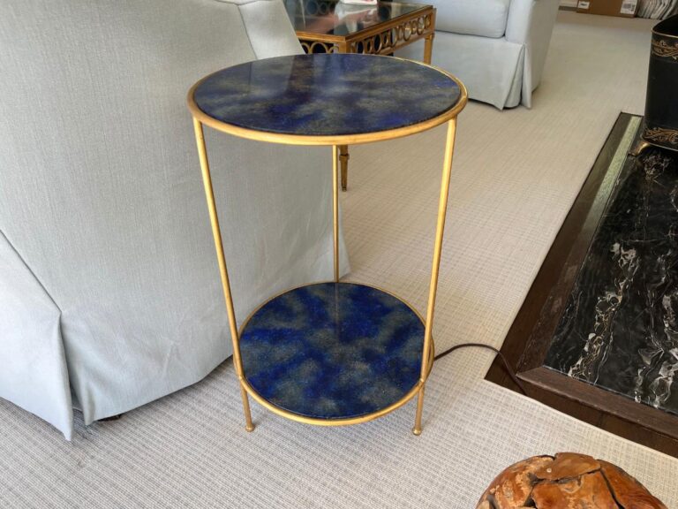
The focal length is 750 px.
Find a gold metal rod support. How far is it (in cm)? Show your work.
Position in the image: (436, 269)
Edge pixels: (418, 434), (455, 118)
Apparent size = √((455 − 418)² + (434 − 118)²) = 318 px
Real size ≈ 49.4 cm
Depth = focal length × real size ÷ apparent size = 750 × 49.4 ÷ 318 = 116.5 cm
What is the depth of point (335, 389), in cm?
137.8
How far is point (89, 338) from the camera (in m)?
1.33
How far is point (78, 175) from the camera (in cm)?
121.3
